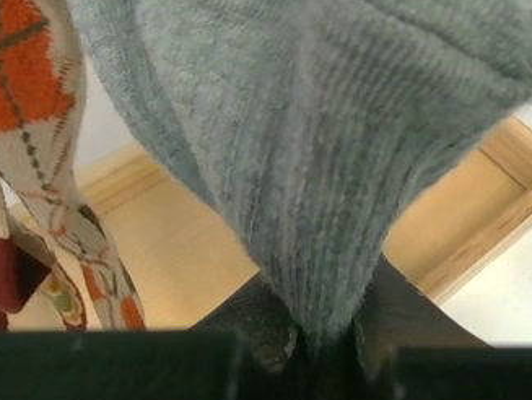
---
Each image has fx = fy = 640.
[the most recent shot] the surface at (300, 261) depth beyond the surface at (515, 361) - 5 centimeters
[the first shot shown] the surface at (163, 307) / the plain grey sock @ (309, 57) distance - 43 centimeters
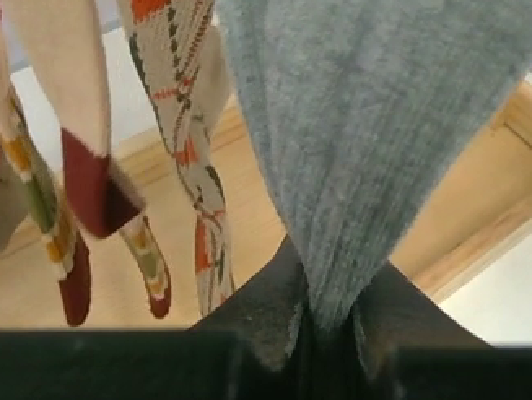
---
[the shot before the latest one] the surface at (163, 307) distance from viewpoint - 49 centimeters
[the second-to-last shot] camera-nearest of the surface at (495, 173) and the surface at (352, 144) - the surface at (352, 144)
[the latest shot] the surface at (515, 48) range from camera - 7 centimeters
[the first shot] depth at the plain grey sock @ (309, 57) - 8 centimeters
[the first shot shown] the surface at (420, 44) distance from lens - 7 centimeters
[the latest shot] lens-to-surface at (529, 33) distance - 7 centimeters
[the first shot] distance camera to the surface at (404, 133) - 8 centimeters
